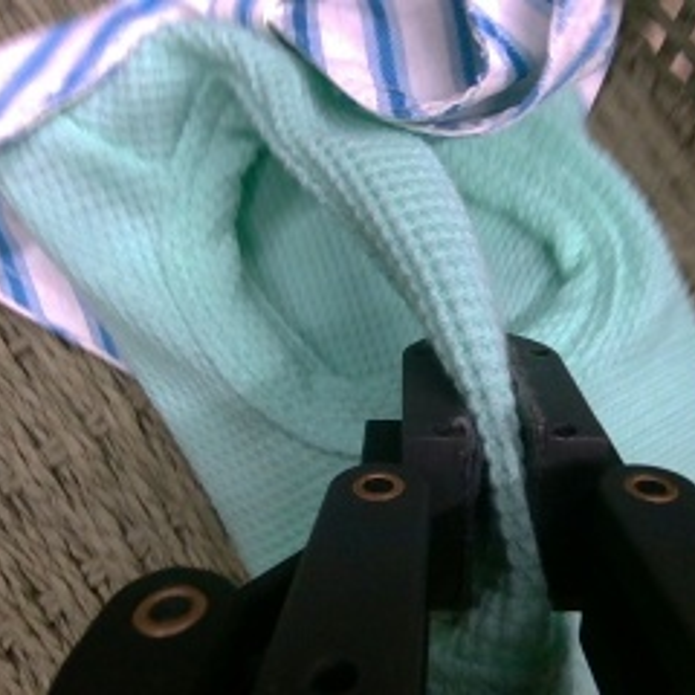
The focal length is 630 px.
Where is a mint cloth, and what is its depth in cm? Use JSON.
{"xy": [282, 238], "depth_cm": 12.5}
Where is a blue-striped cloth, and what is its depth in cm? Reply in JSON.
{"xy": [447, 65], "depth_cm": 13.3}
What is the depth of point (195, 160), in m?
0.12
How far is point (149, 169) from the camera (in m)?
0.12
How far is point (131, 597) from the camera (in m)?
0.06
